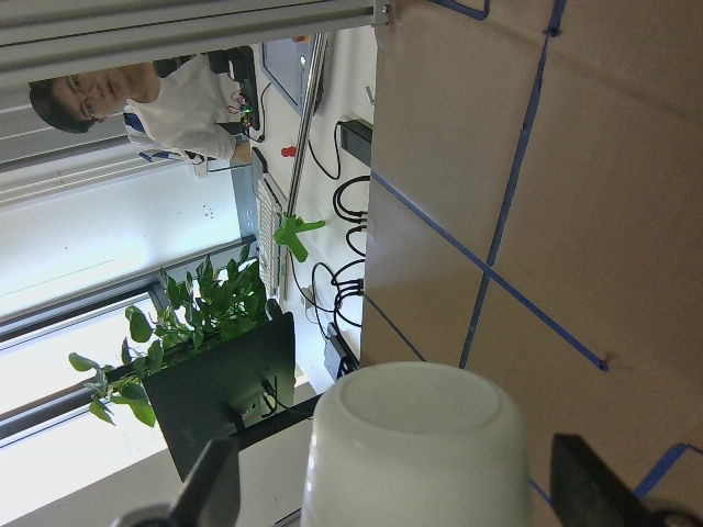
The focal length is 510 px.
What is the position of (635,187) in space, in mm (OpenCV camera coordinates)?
(215, -58, 389)

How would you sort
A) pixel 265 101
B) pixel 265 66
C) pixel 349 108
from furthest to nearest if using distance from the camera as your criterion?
1. pixel 265 101
2. pixel 265 66
3. pixel 349 108

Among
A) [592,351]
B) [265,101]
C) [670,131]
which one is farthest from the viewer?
[265,101]

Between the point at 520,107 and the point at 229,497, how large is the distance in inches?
16.62

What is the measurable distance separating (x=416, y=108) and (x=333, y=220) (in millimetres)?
496

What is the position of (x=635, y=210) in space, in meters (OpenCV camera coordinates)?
(0.218, -0.041, 0.395)

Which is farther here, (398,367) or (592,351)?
(592,351)

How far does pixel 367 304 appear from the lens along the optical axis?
2.911 ft

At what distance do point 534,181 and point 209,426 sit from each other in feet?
3.083

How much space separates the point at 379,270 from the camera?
800mm

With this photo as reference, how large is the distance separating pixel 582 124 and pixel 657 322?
0.170 meters

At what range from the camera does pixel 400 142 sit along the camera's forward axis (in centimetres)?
63.5

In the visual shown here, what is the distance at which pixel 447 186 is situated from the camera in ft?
1.918

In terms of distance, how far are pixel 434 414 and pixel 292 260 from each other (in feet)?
3.925

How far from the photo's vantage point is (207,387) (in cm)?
105.3

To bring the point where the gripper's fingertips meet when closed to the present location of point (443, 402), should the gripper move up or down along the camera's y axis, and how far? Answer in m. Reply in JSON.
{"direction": "up", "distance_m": 0.022}

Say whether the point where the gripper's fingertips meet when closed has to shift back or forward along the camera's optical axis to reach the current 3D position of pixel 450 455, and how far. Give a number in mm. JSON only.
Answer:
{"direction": "back", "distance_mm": 44}

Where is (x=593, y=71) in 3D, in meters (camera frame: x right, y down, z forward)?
(0.182, -0.146, 0.387)

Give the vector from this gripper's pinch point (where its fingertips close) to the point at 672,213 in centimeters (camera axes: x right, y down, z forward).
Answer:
(22.0, -9.4, 21.0)

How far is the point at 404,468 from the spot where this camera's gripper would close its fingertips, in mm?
44

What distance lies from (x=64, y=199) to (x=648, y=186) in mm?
3672

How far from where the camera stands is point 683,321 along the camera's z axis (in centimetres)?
39.1

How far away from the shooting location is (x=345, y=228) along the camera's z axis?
1023 mm

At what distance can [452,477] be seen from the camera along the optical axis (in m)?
0.117

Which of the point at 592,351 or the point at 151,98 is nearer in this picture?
the point at 592,351

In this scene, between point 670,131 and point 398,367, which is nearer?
point 398,367

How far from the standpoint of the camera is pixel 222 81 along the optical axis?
149.9cm
